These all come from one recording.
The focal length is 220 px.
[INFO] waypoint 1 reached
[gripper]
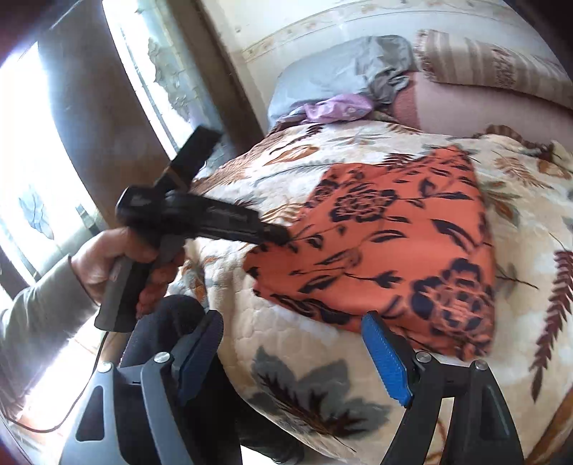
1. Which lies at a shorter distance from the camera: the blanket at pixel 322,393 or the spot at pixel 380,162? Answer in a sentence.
When the blanket at pixel 322,393 and the spot at pixel 380,162 are compared by distance to the camera, the closer is the blanket at pixel 322,393.
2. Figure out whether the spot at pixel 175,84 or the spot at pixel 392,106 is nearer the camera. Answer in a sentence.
Comparing the spot at pixel 392,106 and the spot at pixel 175,84, the smaller distance from the camera belongs to the spot at pixel 392,106.
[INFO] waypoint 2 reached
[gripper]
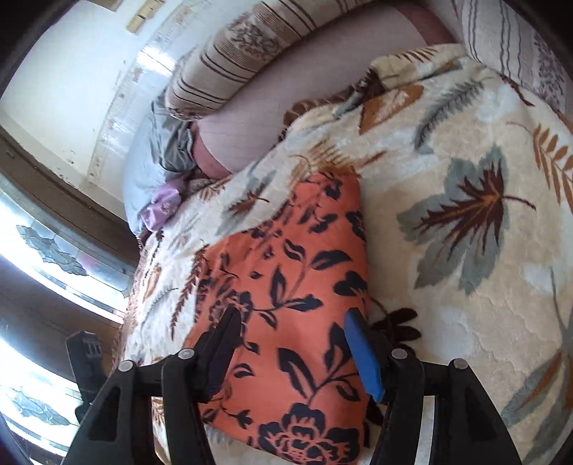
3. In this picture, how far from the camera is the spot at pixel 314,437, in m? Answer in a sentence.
The spot at pixel 314,437 is at a depth of 0.109 meters.
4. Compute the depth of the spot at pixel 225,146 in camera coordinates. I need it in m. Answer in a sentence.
By my estimate, the spot at pixel 225,146 is 0.525 meters from the camera.
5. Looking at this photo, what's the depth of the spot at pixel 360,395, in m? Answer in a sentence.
The range from the camera to the spot at pixel 360,395 is 0.120 meters.
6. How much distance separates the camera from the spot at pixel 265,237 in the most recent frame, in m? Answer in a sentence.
The spot at pixel 265,237 in the most recent frame has a depth from the camera of 0.254 meters.
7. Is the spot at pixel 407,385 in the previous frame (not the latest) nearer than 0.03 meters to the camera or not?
No
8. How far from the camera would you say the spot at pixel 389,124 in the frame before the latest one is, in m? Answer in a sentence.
From where the picture was taken, the spot at pixel 389,124 in the frame before the latest one is about 0.554 meters away.
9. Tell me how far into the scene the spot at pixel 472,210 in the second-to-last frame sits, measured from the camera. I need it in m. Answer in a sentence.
Relative to the camera, the spot at pixel 472,210 in the second-to-last frame sits at a depth of 0.153 meters.
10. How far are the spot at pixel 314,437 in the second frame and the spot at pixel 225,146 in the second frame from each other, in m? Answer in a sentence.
Measured in 3D, the distance from the spot at pixel 314,437 in the second frame to the spot at pixel 225,146 in the second frame is 0.614 meters.
